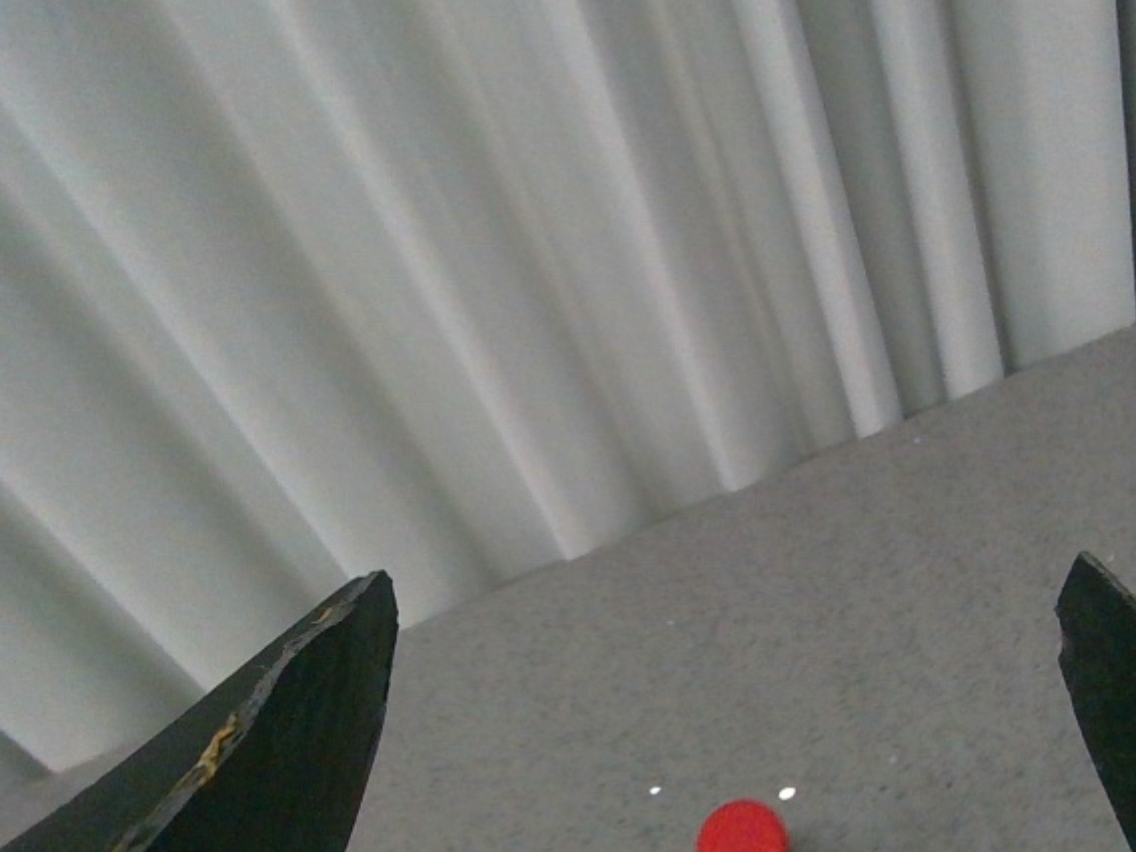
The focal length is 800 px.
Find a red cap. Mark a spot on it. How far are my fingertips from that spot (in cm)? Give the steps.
Where the fingertips would meet: at (710, 591), depth ≈ 10.2 cm
Red cap: at (742, 850), depth ≈ 31.8 cm
Forward = object depth − fingertip depth = 31.8 − 10.2 = 21.6 cm
Right of the fingertips ≈ 3.2 cm
Down from the fingertips ≈ 15.0 cm
Straight-line distance = √(forward² + right² + down²) = √(21.6² + 3.2² + 15.0²) = 26.5 cm
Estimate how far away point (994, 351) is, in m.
0.652
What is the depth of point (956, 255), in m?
0.602
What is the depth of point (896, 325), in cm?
64.4
